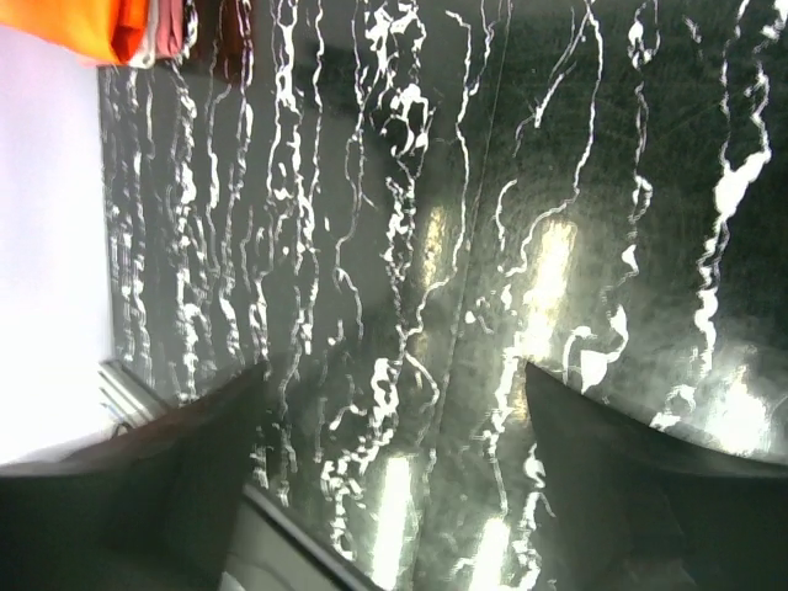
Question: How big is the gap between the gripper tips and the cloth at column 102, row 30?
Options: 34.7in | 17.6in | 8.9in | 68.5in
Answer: 17.6in

